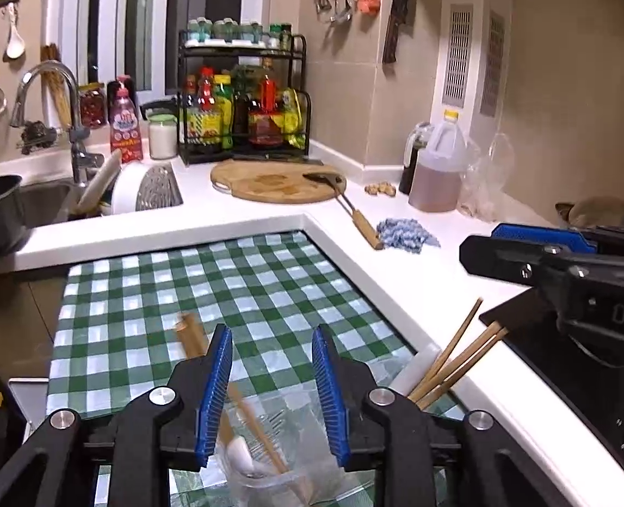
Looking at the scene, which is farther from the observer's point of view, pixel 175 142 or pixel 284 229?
pixel 175 142

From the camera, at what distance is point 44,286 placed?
0.506 meters

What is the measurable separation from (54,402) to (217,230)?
0.437 m

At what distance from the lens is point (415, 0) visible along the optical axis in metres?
0.663

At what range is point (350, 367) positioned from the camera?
0.321 feet

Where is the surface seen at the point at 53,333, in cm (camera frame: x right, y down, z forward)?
(-56.6, 18.4, 56.2)

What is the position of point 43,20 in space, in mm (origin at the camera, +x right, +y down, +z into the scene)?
(-840, -769, 612)

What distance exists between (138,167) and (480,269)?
0.766m

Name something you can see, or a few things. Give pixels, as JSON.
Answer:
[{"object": "clear container", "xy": [273, 486]}]

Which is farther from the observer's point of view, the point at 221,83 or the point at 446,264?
the point at 221,83

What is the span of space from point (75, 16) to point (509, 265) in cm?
136.0

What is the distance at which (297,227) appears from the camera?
28.17 inches

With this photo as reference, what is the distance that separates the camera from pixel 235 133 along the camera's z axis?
39.40 inches

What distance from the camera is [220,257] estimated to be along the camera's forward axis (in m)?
0.611

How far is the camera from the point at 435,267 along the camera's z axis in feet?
1.860

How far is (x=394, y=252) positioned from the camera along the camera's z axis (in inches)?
23.36

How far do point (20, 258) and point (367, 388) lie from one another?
0.661 metres

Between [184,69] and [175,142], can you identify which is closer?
[184,69]
